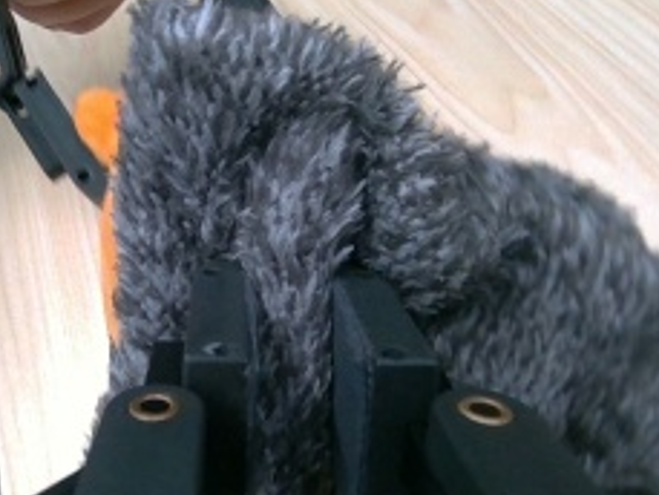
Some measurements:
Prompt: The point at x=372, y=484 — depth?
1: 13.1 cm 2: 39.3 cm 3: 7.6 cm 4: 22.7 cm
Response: 3: 7.6 cm

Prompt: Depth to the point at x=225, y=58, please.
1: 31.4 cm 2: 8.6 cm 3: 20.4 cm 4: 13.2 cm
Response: 2: 8.6 cm

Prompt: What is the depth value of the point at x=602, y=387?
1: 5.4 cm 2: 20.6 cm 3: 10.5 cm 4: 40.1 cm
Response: 3: 10.5 cm

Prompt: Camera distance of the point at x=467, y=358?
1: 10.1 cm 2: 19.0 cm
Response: 1: 10.1 cm

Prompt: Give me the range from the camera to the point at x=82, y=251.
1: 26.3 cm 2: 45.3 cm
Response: 1: 26.3 cm

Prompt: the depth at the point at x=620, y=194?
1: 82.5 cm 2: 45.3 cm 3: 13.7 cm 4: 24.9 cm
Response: 4: 24.9 cm

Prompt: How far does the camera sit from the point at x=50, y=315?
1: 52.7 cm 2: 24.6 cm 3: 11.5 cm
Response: 2: 24.6 cm

